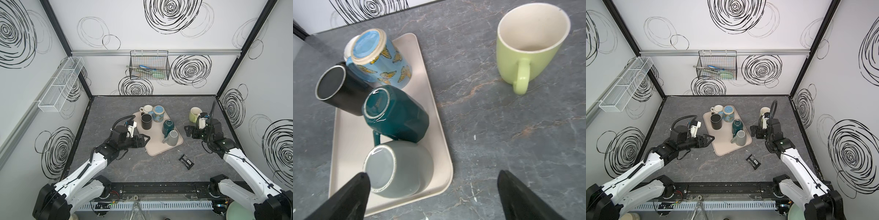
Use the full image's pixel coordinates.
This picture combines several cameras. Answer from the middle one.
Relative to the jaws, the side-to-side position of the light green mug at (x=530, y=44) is 16.8 centimeters right.
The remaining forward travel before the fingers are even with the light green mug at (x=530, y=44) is 18.6 centimeters.
